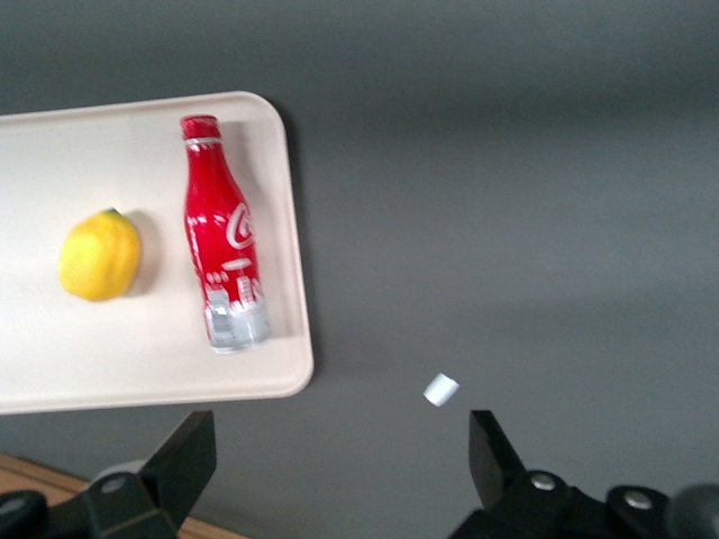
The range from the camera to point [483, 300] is 39 cm.
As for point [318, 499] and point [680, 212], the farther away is point [318, 499].
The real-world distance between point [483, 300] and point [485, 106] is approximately 16 cm.
